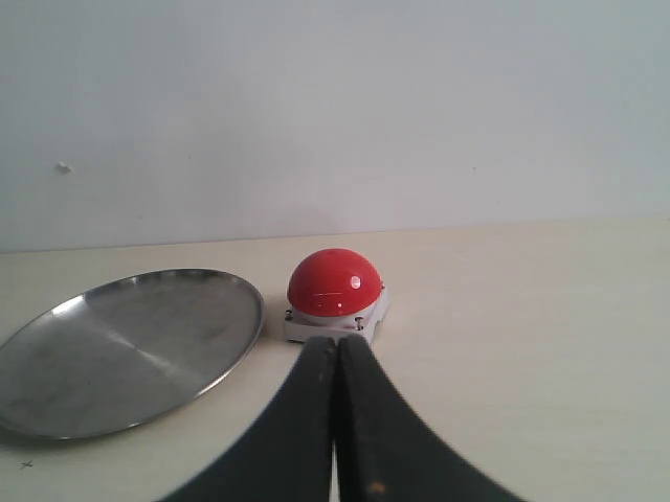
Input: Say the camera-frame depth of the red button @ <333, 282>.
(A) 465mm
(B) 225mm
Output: A
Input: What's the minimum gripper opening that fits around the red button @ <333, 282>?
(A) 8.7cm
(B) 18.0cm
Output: A
